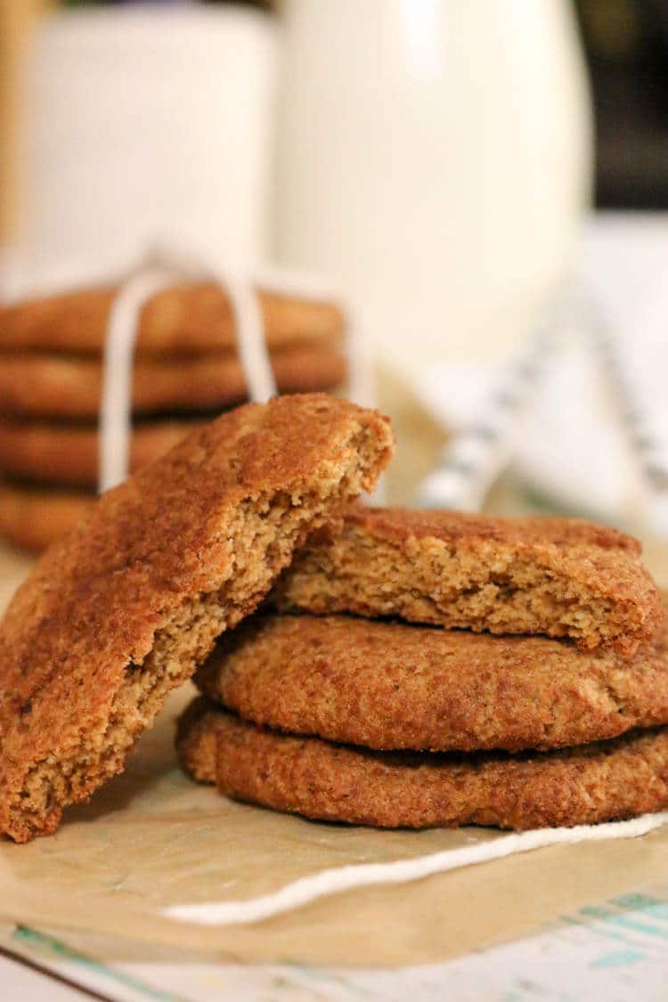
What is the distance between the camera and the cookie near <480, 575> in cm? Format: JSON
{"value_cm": 32.4}
